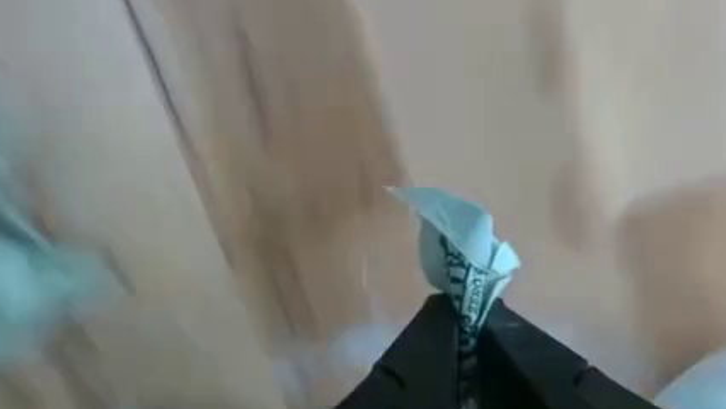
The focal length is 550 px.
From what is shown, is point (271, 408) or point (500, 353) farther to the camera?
point (271, 408)

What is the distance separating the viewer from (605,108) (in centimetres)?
12.9

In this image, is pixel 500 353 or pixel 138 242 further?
pixel 138 242

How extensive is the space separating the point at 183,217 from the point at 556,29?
0.10 metres

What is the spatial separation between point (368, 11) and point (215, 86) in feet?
0.13

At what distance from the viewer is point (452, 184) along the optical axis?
13.1 centimetres

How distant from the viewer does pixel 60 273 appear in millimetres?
126

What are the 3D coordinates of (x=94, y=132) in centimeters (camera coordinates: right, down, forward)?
(-5.9, -1.6, 12.8)

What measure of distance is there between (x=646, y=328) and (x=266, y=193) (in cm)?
10.1

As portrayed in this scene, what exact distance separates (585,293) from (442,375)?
7.8cm

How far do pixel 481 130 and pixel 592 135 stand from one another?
2.7 cm

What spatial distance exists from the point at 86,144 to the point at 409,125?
0.07m

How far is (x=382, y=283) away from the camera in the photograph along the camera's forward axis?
13.3cm

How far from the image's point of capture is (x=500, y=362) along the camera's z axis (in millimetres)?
79

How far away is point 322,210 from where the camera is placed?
131mm

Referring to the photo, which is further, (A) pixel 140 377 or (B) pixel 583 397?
(A) pixel 140 377

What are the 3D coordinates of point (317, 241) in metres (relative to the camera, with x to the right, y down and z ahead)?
(-0.010, 0.009, 0.131)

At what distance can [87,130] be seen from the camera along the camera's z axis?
0.421 feet

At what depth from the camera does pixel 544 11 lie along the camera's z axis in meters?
0.13

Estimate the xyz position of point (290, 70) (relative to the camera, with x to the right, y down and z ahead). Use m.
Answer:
(-0.016, -0.030, 0.127)

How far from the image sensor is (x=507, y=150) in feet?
0.43
